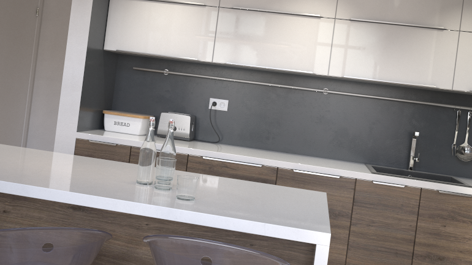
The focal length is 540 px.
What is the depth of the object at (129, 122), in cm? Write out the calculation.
Edge pixels: (103, 120), (148, 126)
Actual span ≈ 34.6 cm
Apparent span = √((148 − 103)² + (126 − 120)²) = 45 px
Distance from the camera = focal length × actual span ÷ apparent span = 540 × 34.6 ÷ 45 = 415.2 cm
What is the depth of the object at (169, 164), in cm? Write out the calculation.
Edge pixels: (170, 119), (192, 200)
Actual span ≈ 32.0 cm
Apparent span = √((192 − 170)² + (200 − 119)²) = 84 px
Distance from the camera = focal length × actual span ÷ apparent span = 540 × 32.0 ÷ 84 = 205.7 cm
